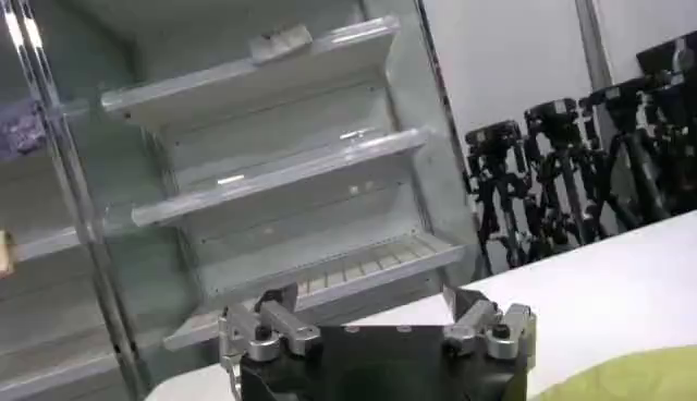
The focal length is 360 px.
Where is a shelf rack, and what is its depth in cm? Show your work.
Pixel: (352, 50)
Edges: (116, 116), (392, 40)
Size in pixels = sqrt((392 - 116)^2 + (116 - 40)^2) = 286 px
Actual size: about 88.7 cm
Depth = focal length * actual size / size in pixels = 360 * 88.7 / 286 = 111.7 cm
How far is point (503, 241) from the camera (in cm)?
127.3
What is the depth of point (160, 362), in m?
0.976
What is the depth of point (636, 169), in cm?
128.1
